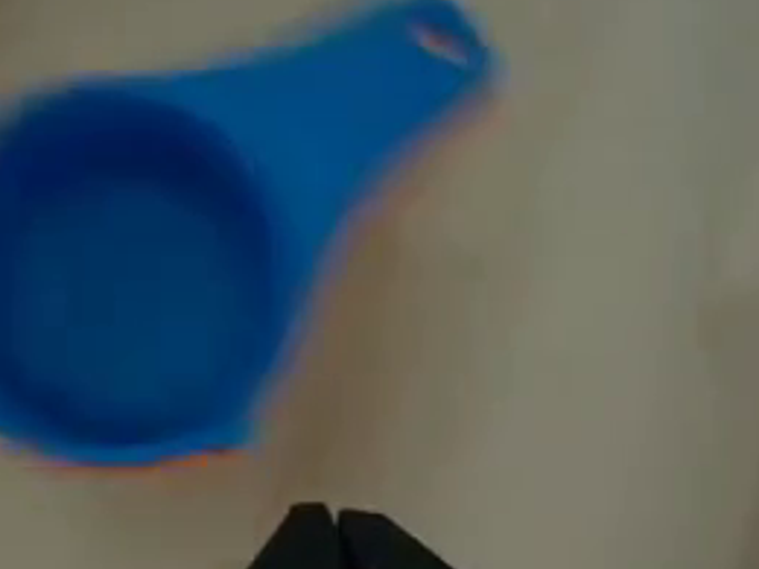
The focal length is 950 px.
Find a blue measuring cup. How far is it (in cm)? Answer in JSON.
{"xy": [147, 199], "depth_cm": 20.9}
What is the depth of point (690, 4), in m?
0.271
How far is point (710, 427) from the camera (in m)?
0.263
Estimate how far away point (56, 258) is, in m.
0.208
